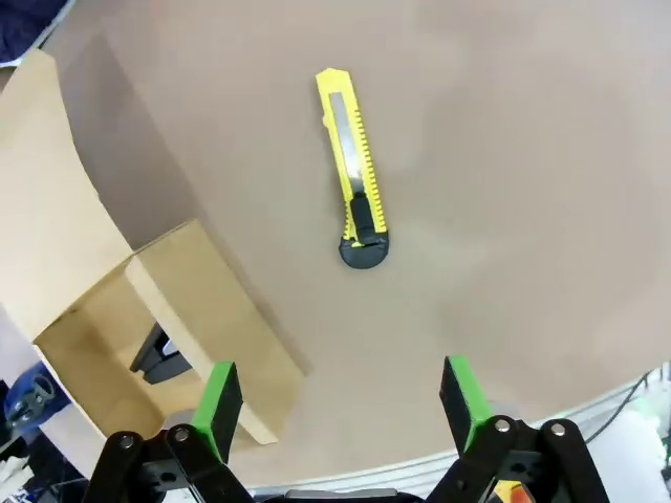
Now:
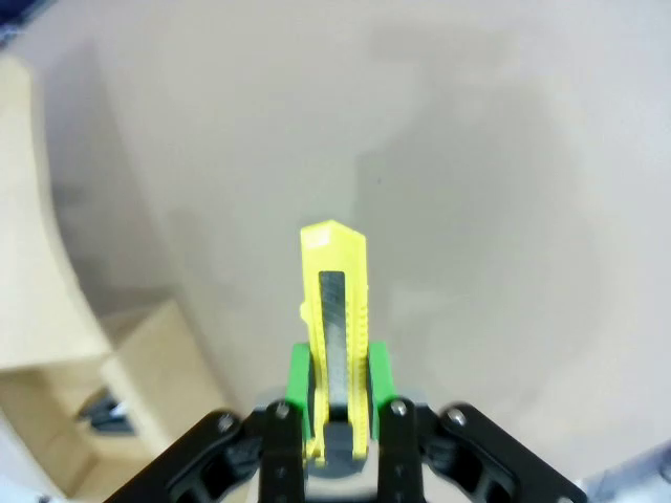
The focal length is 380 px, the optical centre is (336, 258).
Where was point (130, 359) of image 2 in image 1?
[154, 261]
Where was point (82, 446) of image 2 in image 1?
[142, 403]
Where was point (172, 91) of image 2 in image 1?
[167, 49]
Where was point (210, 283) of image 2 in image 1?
[225, 197]
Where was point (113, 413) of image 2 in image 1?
[165, 351]
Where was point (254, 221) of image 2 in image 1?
[249, 130]
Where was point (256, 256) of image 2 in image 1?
[257, 160]
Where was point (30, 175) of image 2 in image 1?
[62, 128]
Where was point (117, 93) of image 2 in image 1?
[127, 65]
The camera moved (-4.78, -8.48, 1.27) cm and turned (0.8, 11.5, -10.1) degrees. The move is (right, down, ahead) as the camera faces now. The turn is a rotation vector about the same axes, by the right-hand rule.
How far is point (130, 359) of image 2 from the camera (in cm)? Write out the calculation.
Match in image 1: (154, 261)
Lens distortion: too large to triangulate
Depth by eye ≈ 20.6 cm
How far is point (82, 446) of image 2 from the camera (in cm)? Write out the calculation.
Match in image 1: (142, 403)
Lens distortion: too large to triangulate
Depth by eye ≈ 34.4 cm
